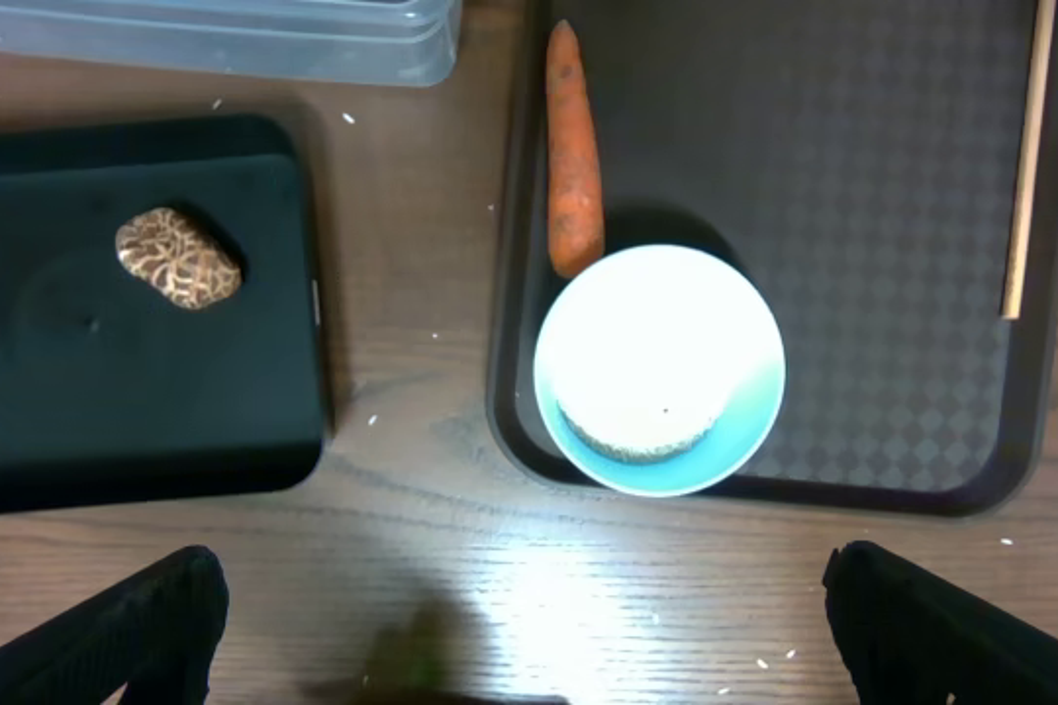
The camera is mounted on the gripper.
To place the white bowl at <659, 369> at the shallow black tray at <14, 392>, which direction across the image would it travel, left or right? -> Left.
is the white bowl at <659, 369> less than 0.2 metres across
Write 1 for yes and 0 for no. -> 1
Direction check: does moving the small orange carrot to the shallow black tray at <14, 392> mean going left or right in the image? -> Left.
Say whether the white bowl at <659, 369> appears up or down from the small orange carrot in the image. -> Down.
